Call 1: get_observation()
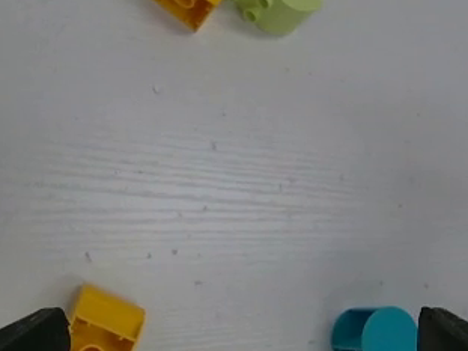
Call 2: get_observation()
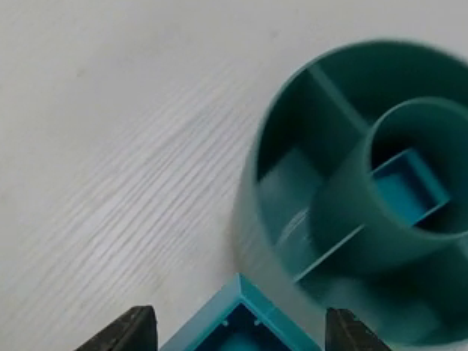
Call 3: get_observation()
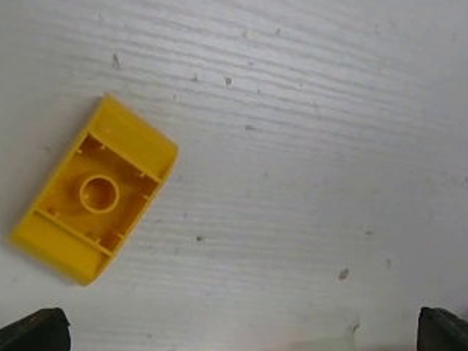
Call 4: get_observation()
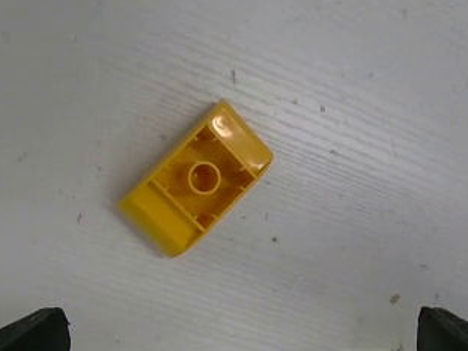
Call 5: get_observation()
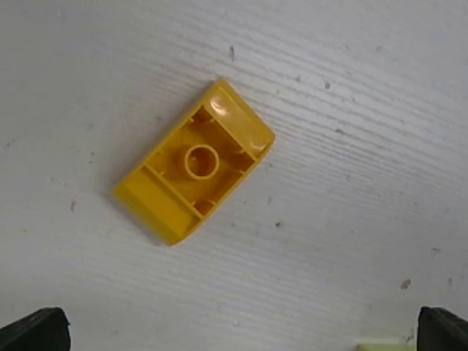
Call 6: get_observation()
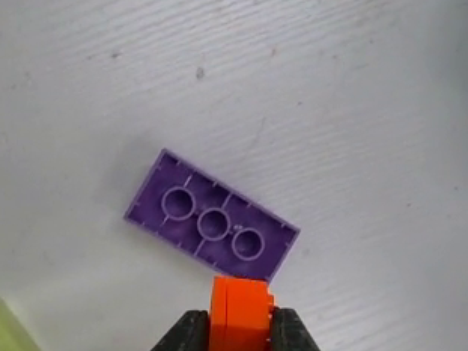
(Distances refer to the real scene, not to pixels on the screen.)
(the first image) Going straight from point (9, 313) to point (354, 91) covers 234 millimetres.
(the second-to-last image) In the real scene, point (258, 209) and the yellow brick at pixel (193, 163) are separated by 38 millimetres, point to point.
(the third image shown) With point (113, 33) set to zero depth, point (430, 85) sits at 51 millimetres.
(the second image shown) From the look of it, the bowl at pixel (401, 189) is 283 millimetres from the camera.
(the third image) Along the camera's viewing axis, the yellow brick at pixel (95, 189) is 206 millimetres out.
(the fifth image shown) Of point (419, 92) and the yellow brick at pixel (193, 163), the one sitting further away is point (419, 92).
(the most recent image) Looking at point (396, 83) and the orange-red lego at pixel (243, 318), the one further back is point (396, 83).
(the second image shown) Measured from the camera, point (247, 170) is 267 millimetres away.
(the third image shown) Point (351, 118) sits 258 millimetres from the camera.
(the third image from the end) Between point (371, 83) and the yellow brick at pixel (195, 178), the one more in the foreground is the yellow brick at pixel (195, 178).
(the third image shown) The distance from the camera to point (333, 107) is 254 millimetres.
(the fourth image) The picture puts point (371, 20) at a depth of 279 millimetres.
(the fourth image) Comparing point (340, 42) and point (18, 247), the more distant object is point (340, 42).
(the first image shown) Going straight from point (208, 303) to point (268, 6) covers 161 millimetres.
